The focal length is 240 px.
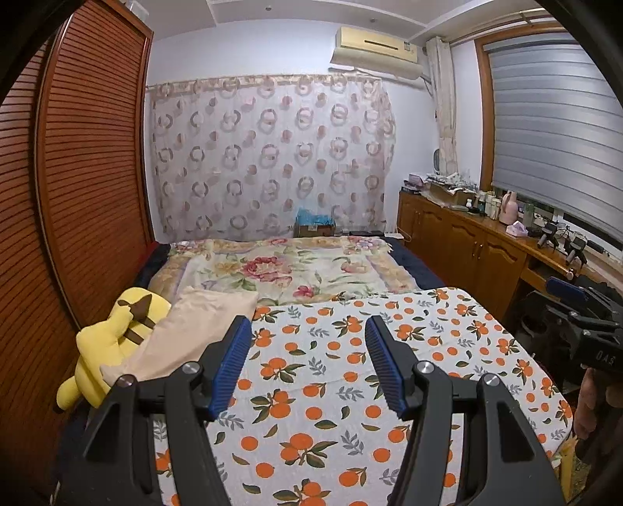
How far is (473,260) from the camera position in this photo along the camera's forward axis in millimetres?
1331

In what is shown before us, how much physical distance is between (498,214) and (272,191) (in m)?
1.859

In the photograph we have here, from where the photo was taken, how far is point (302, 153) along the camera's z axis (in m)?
1.948

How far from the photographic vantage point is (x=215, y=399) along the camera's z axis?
2.54 inches

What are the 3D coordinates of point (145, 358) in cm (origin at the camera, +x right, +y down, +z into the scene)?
(-24.4, 14.9, 27.4)

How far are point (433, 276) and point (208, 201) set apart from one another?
184.7 cm

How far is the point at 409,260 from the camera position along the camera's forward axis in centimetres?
129.1

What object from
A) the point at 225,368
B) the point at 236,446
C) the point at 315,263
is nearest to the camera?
the point at 225,368

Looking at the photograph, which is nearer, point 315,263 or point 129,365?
point 129,365

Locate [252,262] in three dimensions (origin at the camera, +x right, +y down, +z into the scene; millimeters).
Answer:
(-305, 19, 1262)

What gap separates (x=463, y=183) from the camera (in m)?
1.555

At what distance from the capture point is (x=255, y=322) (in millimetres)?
423

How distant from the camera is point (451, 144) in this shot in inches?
67.43

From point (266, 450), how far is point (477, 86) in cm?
246.5

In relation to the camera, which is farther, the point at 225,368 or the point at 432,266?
the point at 432,266

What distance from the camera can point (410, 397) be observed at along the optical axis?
6.4cm

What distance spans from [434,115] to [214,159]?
220.9 cm

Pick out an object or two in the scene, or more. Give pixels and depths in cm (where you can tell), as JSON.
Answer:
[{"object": "wooden cabinet", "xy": [467, 245], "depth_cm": 138.4}, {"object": "orange-print sheet", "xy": [331, 389], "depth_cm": 29.5}, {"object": "slatted wooden wardrobe", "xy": [85, 174]}, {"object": "floral blanket", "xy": [291, 273], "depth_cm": 115.9}, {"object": "cardboard box", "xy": [313, 227], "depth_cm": 200.0}, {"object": "beige folded garment", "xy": [194, 334], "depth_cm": 33.7}]
